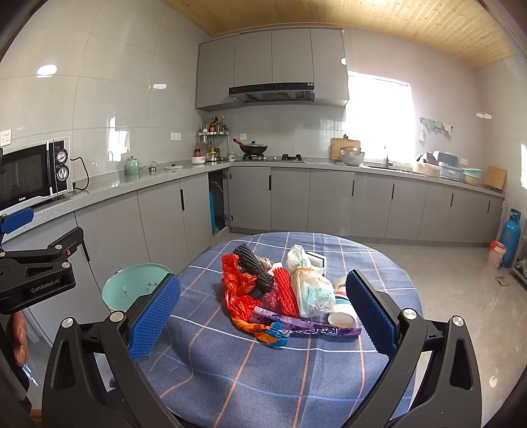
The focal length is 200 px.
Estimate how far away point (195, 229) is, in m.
1.537
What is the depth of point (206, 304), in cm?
37.4
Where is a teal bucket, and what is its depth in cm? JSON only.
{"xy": [134, 281], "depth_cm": 51.8}
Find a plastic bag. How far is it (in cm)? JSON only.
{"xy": [313, 291], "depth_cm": 33.1}
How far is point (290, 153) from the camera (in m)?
2.375
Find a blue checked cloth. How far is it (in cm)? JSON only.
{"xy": [211, 372], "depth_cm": 21.9}
